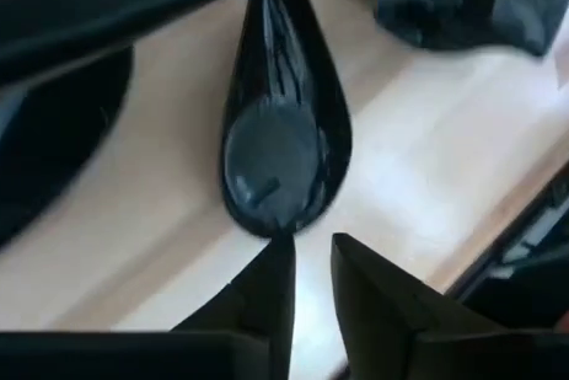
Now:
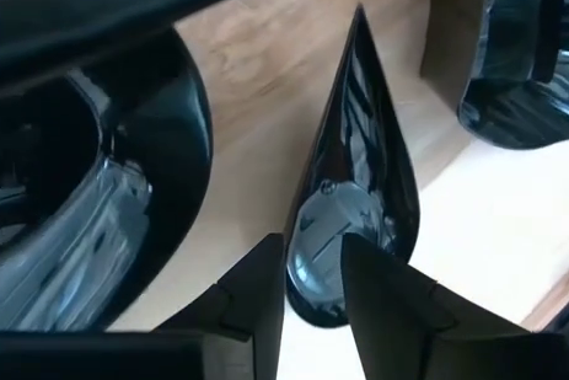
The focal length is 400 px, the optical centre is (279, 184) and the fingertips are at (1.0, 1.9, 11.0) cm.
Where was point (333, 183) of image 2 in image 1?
[264, 104]
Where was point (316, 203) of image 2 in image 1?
[248, 123]
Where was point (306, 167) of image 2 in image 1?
[232, 84]
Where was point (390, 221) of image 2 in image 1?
[323, 135]
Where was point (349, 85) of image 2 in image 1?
[269, 9]
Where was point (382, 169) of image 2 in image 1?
[309, 83]
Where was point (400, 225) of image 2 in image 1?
[332, 138]
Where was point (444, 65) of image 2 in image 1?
out of view
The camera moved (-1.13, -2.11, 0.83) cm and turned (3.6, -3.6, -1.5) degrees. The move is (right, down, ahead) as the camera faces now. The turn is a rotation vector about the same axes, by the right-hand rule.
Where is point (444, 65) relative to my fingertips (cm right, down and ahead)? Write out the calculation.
Match in image 1: out of view, so can't triangulate
Estimated depth ≈ 11.7 cm
Right of the camera = (x - centre x) * depth / focal length = (444 - 279) * 11.7 / 400 = 4.8 cm
Down from the camera = (y - centre y) * depth / focal length = (65 - 184) * 11.7 / 400 = -3.5 cm
From the fingertips = (right, down, depth) - fingertips = (4.8, -3.5, 11.7) - (1.0, 1.9, 11.0) = (3.8, -5.4, 0.7) cm
Between the fingers? no
